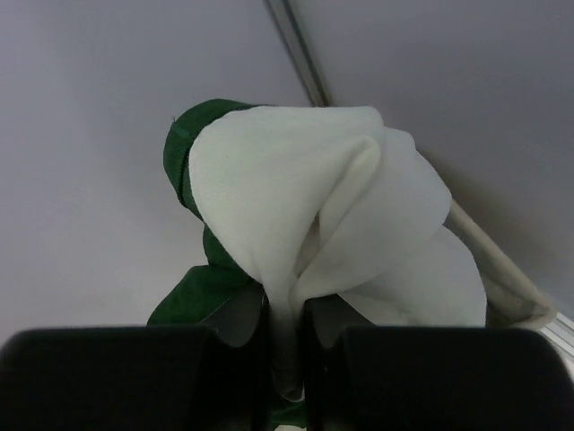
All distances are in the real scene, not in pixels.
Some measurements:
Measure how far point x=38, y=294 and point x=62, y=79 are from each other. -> Point x=62, y=79 lies at a distance from point x=38, y=294 of about 29.7 centimetres.
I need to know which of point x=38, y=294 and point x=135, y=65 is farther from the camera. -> Measured from the camera, the farther of point x=38, y=294 and point x=135, y=65 is point x=38, y=294.
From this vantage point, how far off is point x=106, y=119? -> From the lens, point x=106, y=119 is about 39.5 centimetres away.
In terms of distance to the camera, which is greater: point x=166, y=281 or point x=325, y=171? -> Looking at point x=166, y=281 and point x=325, y=171, the one further back is point x=166, y=281.
